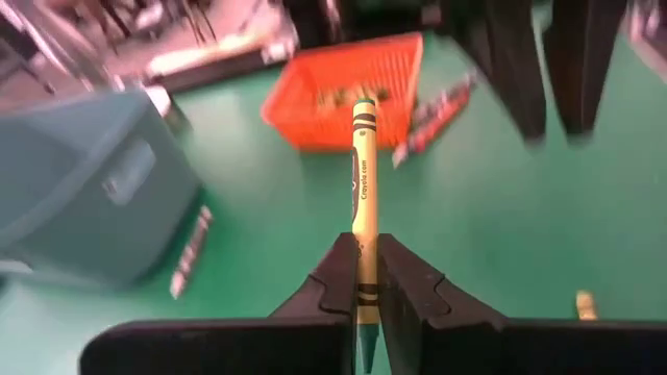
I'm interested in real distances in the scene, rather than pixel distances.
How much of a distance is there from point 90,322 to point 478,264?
1.148ft

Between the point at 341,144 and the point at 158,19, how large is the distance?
421.5cm

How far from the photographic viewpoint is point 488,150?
0.299 metres

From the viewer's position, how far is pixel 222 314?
277mm

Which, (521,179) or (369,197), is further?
(521,179)

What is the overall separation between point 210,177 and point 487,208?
303mm

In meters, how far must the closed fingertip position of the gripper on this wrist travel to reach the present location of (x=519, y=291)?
0.161

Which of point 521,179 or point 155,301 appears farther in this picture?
point 155,301

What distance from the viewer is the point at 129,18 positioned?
3699 millimetres

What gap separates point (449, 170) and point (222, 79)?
42.6cm

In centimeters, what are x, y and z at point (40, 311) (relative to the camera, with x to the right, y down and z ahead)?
(-30.7, 12.6, 34.5)

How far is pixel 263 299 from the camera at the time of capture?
0.273 meters

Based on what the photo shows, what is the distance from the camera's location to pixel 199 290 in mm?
300

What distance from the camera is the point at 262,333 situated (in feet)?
0.114

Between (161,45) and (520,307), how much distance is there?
400.7 cm

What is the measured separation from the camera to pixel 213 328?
0.035m

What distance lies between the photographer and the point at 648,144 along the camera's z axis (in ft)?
0.839

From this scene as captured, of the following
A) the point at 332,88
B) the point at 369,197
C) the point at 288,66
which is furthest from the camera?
the point at 288,66

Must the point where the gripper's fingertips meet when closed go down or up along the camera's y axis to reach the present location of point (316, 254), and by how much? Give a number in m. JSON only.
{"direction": "down", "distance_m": 0.035}

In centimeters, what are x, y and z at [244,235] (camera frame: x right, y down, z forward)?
(-8.9, 4.4, 32.5)

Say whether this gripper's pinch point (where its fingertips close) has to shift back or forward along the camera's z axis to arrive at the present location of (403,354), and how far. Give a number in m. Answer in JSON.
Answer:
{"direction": "back", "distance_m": 0.039}

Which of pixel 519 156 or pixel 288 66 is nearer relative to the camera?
pixel 519 156

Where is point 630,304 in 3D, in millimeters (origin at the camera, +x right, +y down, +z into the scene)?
(172, 67, 195)

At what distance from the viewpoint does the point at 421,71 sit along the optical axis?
1.326 feet

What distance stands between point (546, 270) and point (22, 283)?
0.529 metres

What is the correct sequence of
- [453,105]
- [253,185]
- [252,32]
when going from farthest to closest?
[252,32] → [253,185] → [453,105]

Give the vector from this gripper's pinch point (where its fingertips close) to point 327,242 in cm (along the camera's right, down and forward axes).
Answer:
(-1.8, 2.5, 18.1)
